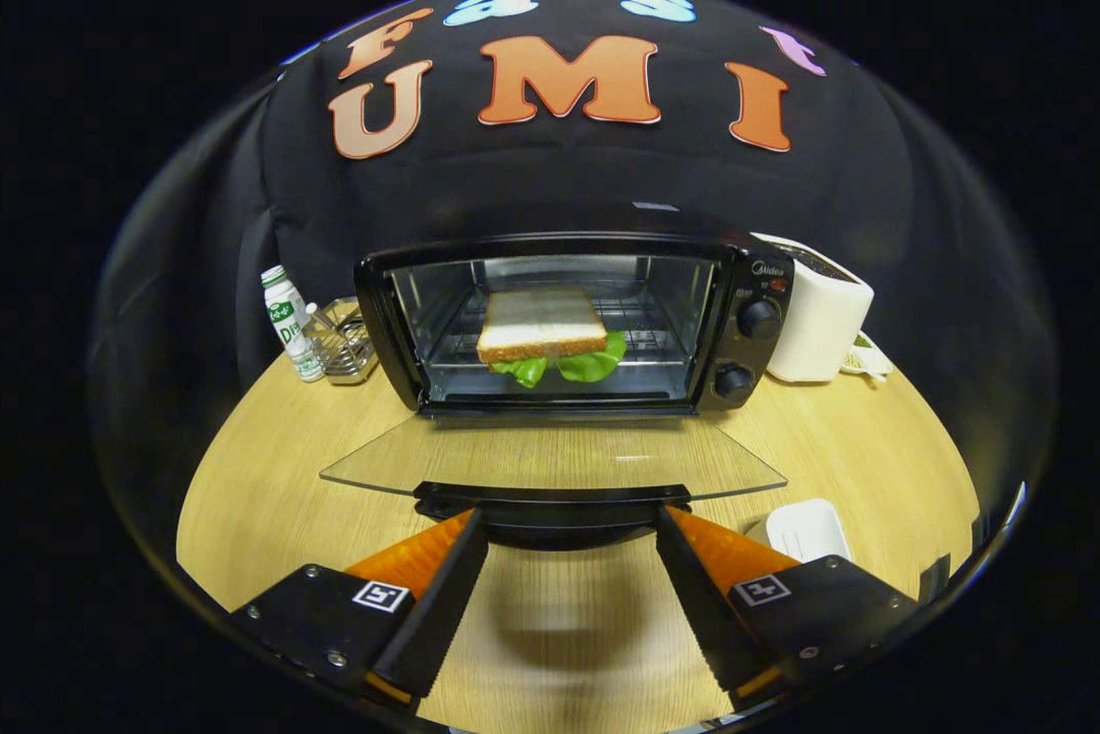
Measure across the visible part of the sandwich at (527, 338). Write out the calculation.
True size ≈ 9.7 cm
Opposite edges: (478, 343), (606, 331)
Size in the image = √((606 - 478)² + (343 - 331)²) = 129 px
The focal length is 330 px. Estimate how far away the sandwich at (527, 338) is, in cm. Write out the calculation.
Depth = focal length · true size / size in the image = 330 · 9.7 / 129 = 24.8 cm
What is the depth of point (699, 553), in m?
0.10
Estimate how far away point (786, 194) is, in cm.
49.8
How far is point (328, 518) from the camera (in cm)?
22.1
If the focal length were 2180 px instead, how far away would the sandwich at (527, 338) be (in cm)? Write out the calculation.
Depth = focal length · true size / size in the image = 2180 · 9.7 / 129 = 163.9 cm
